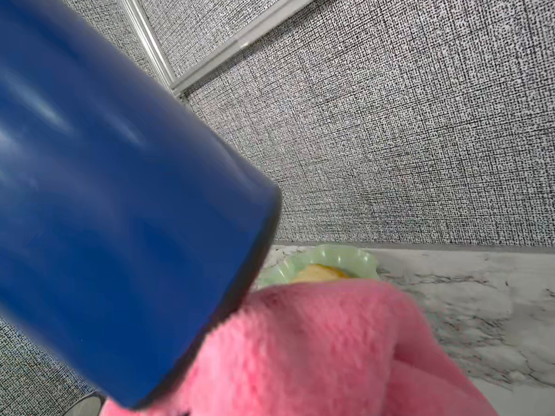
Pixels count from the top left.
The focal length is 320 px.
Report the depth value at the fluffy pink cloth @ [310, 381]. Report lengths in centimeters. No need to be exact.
6 centimeters

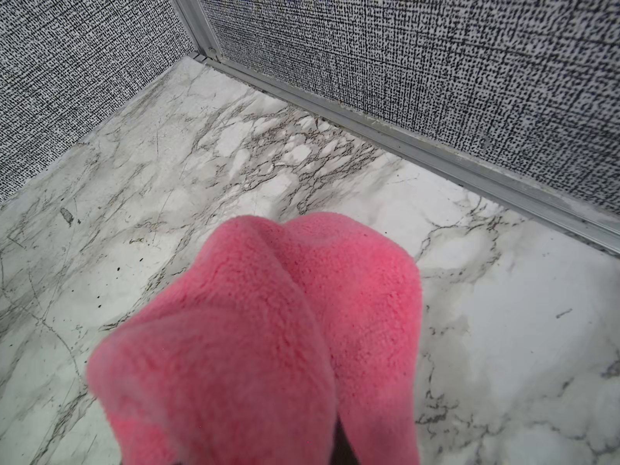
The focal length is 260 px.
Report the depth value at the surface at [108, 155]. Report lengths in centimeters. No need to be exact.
37 centimeters

